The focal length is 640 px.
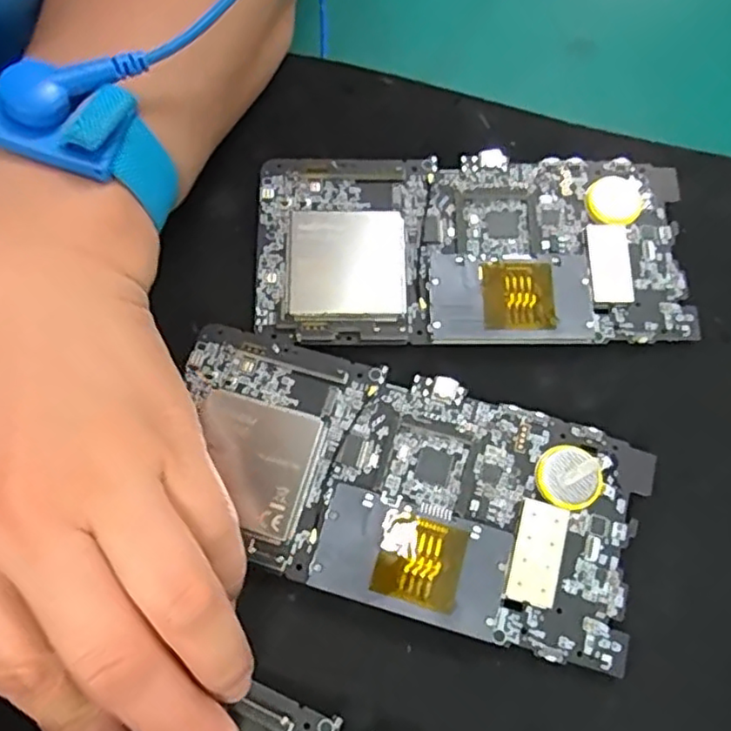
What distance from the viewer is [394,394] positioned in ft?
0.709

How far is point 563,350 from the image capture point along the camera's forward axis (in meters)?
0.227

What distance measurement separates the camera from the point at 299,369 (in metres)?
0.219

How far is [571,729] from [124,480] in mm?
146

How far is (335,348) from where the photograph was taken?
22.3 cm

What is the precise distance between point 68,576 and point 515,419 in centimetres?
13.9

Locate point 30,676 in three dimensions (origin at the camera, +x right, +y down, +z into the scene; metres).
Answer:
(-0.083, 0.077, 0.159)

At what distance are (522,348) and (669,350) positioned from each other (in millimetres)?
54

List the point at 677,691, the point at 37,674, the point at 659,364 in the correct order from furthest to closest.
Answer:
1. the point at 659,364
2. the point at 677,691
3. the point at 37,674

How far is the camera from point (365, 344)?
0.737 ft

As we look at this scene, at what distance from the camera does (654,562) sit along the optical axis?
0.202 metres

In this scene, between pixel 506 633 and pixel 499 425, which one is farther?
pixel 499 425

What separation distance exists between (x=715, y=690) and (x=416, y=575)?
92mm

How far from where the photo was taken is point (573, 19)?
0.914 metres

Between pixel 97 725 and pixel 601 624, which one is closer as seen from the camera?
pixel 97 725

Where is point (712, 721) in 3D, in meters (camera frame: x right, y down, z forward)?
(0.098, 0.101, 0.182)

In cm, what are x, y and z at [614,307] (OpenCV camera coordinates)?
(8.9, -2.1, 22.9)

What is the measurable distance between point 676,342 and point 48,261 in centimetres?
20.5

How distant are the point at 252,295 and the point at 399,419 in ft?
0.228

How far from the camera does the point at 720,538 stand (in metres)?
0.205

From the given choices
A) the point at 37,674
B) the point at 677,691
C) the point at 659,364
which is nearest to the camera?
the point at 37,674

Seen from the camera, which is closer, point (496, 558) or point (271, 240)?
point (496, 558)

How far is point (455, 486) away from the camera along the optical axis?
0.206 m
